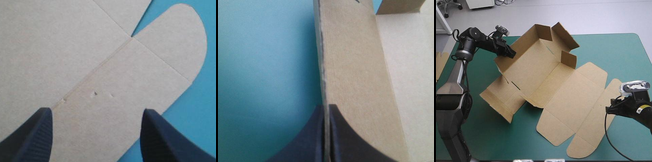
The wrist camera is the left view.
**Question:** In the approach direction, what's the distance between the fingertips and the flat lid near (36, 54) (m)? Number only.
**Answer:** 0.195

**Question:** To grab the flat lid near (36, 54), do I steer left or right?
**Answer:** left

